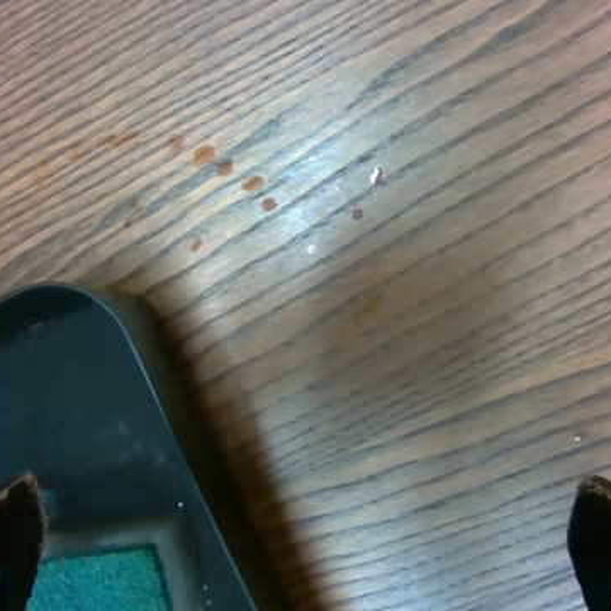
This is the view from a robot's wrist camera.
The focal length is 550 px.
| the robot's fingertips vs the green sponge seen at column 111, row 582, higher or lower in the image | Higher |
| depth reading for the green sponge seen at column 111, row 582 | 18.4 cm |
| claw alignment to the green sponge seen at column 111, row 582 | Left: 6.5 cm, then down: 9.1 cm |
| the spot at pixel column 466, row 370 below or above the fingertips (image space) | Above |
